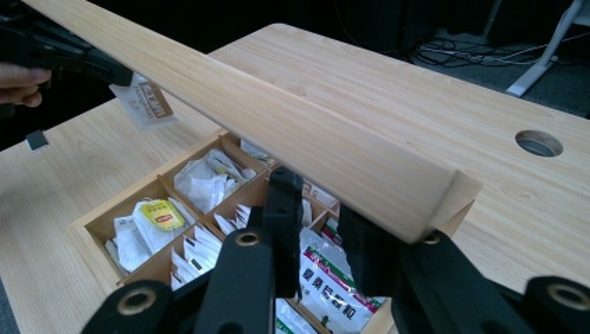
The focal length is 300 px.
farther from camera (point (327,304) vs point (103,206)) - Point (103,206)
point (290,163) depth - 3 in
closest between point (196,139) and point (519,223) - Point (519,223)
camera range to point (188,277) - 8 in
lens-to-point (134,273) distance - 8 in
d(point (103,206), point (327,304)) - 8 in
